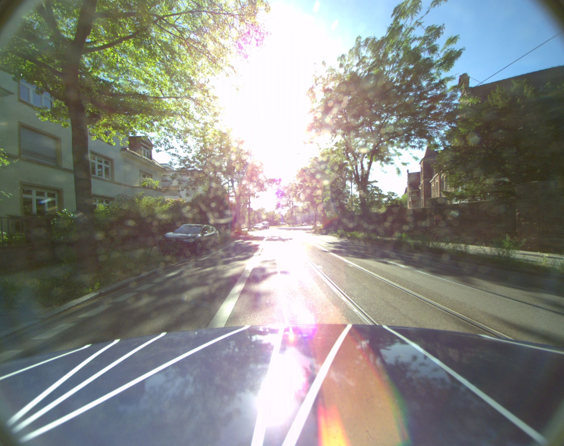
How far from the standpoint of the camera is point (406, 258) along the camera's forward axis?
8.83 meters

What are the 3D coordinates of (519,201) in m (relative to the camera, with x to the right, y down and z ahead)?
(9.88, -0.97, 8.27)

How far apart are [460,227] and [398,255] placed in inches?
178

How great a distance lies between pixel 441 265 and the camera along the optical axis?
746 centimetres

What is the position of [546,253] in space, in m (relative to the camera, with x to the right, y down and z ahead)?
(9.97, 1.08, 7.49)

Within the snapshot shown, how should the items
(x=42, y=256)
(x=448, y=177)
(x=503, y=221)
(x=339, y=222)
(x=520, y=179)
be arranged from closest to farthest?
(x=42, y=256), (x=503, y=221), (x=520, y=179), (x=448, y=177), (x=339, y=222)

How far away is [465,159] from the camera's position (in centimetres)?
1313

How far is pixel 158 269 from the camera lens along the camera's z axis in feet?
24.1

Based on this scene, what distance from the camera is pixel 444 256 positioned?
8344 mm

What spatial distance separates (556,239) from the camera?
728 cm

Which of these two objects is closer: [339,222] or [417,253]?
[417,253]

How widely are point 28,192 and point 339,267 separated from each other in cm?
1936

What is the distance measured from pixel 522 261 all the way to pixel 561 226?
6.51 feet

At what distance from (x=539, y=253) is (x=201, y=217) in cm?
2889

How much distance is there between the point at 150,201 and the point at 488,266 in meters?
21.8

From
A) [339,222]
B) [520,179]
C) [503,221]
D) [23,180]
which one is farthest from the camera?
[339,222]

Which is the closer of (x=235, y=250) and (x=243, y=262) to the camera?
(x=243, y=262)

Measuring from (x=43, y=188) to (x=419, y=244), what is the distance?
20731mm

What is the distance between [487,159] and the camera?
1264 centimetres

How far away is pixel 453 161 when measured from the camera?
14136 mm

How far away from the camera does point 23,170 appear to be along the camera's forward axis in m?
10.6

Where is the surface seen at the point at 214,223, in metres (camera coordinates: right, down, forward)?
(-9.43, -0.18, 27.00)

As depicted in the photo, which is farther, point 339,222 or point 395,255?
point 339,222
